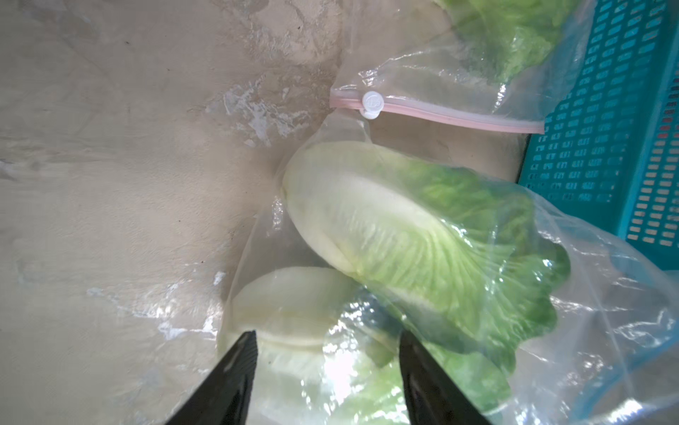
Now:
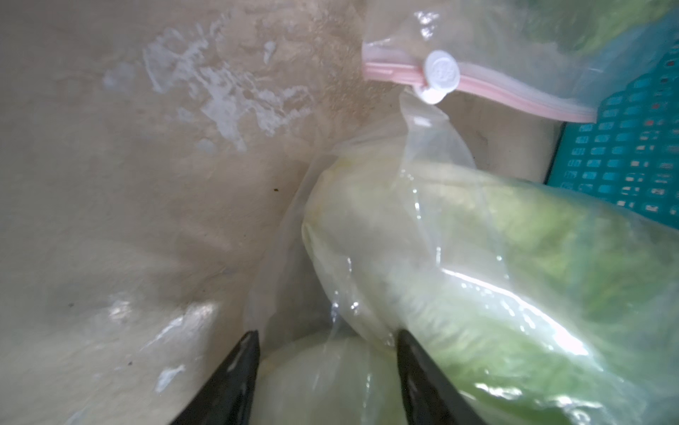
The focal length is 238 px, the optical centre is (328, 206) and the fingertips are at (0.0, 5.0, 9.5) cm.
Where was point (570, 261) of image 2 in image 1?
[440, 192]
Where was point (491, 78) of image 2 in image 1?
[414, 104]
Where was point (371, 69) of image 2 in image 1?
[334, 101]
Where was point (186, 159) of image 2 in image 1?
[239, 149]
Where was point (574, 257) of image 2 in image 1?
[442, 190]
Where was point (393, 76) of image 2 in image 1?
[347, 105]
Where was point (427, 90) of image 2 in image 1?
[365, 112]
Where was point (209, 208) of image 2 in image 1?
[249, 177]
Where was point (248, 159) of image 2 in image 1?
[272, 151]
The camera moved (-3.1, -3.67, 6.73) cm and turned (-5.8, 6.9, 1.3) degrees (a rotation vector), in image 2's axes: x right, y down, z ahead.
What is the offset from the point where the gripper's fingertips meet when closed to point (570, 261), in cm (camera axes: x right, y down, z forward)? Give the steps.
In image 1: (440, 192)
Lens distortion: small
Without the rotation = (440, 192) rotated by (5.8, -6.9, -1.3) degrees = (407, 167)
Disparity in x = 407 - 570 = -163 px
Pixels from centre = 407 - 328 = 79 px
Depth = (focal length · move right - pixels from centre · move ahead) / disparity = (238 · (-3.1) - 79 · 6.73) / (-163) = (-737.8 - 531.67) / (-163) = -1269.47 / (-163) = 7.8 cm
Right of the camera = (x - centre x) · depth / focal length = (570 - 328) · 7.8 / 238 = 7.9 cm
Down from the camera = (y - centre y) · depth / focal length = (261 - 206) · 7.8 / 238 = 1.8 cm
From the fingertips = (right, down, depth) - fingertips = (7.9, 1.8, 7.8) - (0.0, 5.0, 9.5) = (7.9, -3.2, -1.7) cm
Between the fingers? no
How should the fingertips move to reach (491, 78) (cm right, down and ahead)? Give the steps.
In image 1: (414, 104)
Lens distortion: small
Without the rotation = (414, 104) rotated by (5.8, -6.9, -1.3) degrees = (384, 77)
Disparity in x = 384 - 491 = -107 px
Pixels from centre = 384 - 328 = 56 px
Depth = (focal length · move right - pixels from centre · move ahead) / disparity = (238 · (-3.1) - 56 · 6.73) / (-107) = (-737.8 - 376.88) / (-107) = -1114.68 / (-107) = 10.4 cm
Right of the camera ≈ 7.1 cm
Down from the camera ≈ -5.2 cm
From the fingertips = (right, down, depth) - fingertips = (7.1, -5.2, 10.4) - (0.0, 5.0, 9.5) = (7.1, -10.2, 0.9) cm
Between the fingers? no
